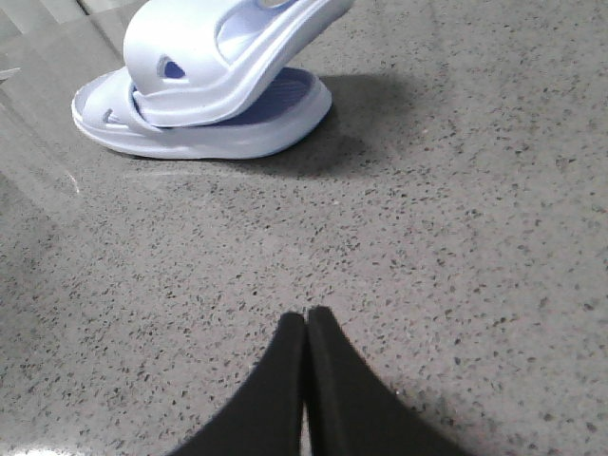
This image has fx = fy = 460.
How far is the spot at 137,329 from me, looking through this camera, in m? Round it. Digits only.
0.23

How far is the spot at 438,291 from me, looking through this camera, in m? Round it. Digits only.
0.18

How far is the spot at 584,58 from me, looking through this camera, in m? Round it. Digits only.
0.25

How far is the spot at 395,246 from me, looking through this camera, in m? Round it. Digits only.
0.21

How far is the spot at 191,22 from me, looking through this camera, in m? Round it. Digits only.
0.23

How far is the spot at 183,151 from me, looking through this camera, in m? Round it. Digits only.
0.33

